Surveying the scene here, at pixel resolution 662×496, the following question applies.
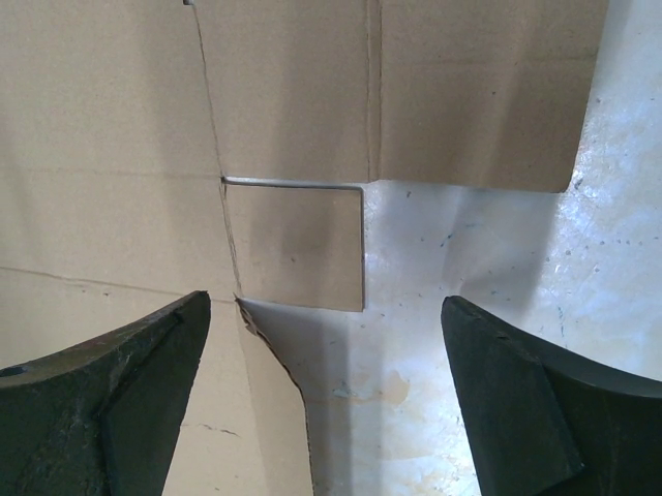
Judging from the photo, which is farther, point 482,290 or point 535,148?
point 482,290

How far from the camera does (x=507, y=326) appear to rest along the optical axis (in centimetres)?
11.1

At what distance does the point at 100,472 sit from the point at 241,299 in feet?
0.368

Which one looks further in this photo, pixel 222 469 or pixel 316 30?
pixel 222 469

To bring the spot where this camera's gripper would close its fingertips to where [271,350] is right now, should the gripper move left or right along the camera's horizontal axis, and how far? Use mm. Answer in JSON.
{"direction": "left", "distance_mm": 25}

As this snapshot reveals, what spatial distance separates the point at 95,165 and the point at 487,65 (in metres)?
0.165

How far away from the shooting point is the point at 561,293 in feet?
0.468

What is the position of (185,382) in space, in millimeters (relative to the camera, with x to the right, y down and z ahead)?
(-46, 41, 126)

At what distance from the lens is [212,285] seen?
0.628 feet

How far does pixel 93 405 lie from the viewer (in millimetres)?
77

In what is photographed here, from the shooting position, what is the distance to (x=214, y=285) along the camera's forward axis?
0.627 feet

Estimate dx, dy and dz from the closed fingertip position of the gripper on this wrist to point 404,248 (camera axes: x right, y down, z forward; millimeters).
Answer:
(32, -21, 4)

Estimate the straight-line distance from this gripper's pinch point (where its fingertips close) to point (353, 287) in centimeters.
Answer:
2.3

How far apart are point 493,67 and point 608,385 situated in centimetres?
9.2

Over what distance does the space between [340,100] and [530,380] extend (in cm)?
10.1

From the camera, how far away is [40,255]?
0.222 m

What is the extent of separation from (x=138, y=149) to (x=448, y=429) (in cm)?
18.6

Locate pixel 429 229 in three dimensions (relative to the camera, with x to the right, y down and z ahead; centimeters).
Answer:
(3.6, -0.8, 14.7)

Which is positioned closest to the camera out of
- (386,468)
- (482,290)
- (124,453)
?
(124,453)

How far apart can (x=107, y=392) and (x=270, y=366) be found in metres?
0.124

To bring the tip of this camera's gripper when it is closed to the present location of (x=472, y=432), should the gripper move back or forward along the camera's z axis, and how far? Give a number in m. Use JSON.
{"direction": "back", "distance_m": 0.031}

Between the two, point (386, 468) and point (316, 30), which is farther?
point (386, 468)

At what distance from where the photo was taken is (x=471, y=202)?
0.138 metres

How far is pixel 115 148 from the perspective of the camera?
17.4cm

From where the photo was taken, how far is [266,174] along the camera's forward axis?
0.157 meters

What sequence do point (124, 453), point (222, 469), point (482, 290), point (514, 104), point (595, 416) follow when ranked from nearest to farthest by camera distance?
point (595, 416), point (124, 453), point (514, 104), point (482, 290), point (222, 469)

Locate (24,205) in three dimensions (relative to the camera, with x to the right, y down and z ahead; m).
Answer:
(-0.159, -0.024, 0.207)
